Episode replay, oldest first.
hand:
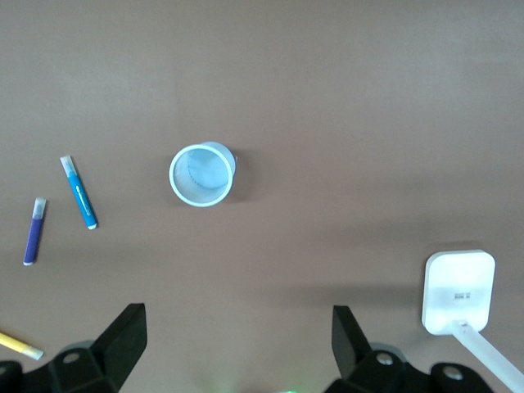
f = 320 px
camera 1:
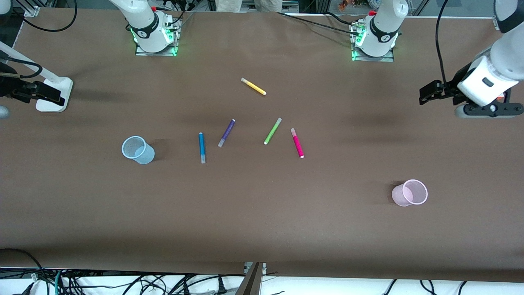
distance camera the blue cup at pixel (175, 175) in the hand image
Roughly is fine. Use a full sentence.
The camera sees the blue cup at pixel (175, 175) in the hand image at a depth of 0.46 metres.
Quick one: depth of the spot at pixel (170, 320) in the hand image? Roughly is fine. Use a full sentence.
The spot at pixel (170, 320) in the hand image is at a depth of 0.62 metres.
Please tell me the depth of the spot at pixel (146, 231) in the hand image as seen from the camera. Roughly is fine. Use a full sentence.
The camera sees the spot at pixel (146, 231) in the hand image at a depth of 0.58 metres.
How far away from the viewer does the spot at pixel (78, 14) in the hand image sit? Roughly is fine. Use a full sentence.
In camera coordinates, the spot at pixel (78, 14) in the hand image has a depth of 0.49 metres.
